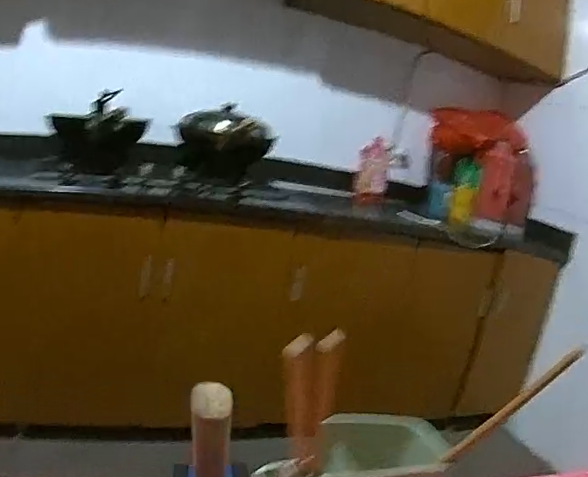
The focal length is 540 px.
From the lens, the spot at pixel (344, 369) is about 5.6 feet away.
When the spot at pixel (565, 196) and the spot at pixel (291, 333) are compared by camera distance, the farther is the spot at pixel (565, 196).
When the spot at pixel (335, 80) and the spot at pixel (43, 130) are compared by camera distance, the farther is the spot at pixel (335, 80).
The camera is separated from the spot at pixel (34, 19) by 5.3 feet.
Seen from the camera, the spot at pixel (430, 369) lies at a depth of 6.0 feet.
